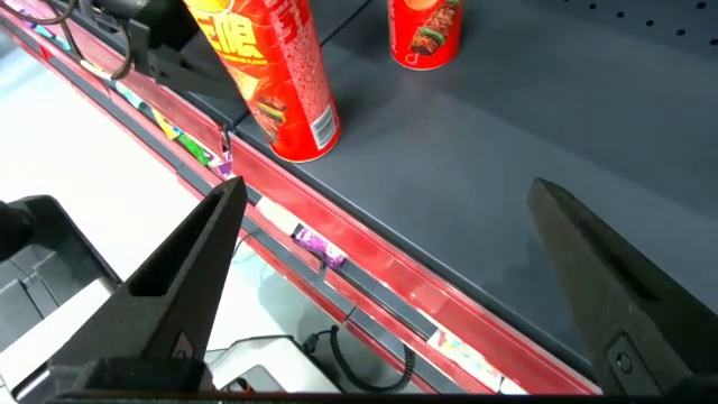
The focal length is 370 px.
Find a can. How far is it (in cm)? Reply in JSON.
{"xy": [260, 33], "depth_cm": 19.9}
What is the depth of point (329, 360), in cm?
108.5
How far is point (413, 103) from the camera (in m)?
0.332
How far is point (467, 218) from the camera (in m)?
0.273
